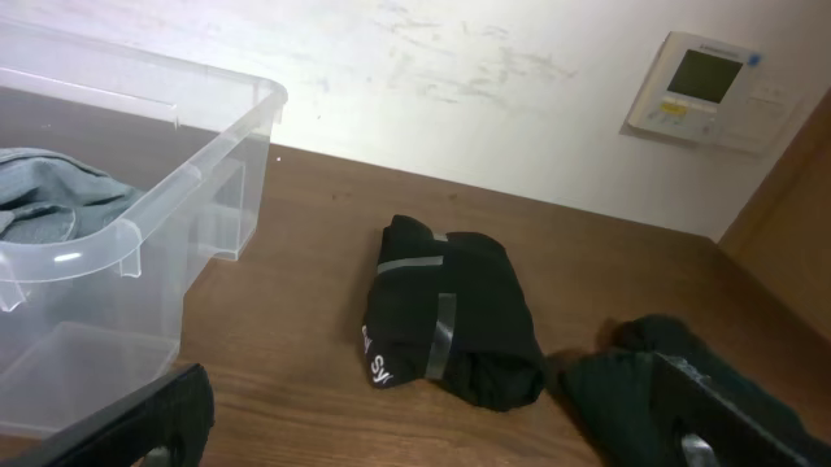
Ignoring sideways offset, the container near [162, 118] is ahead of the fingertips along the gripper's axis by 318 mm.
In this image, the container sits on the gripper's left.
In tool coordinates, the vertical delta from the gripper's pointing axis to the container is 7 mm up.
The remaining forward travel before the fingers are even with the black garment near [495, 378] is 147 mm.
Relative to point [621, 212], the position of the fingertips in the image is lower.
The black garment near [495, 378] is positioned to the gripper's right.
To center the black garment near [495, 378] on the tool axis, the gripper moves 56 mm right and 138 mm down.
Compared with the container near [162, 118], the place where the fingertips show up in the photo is lower.
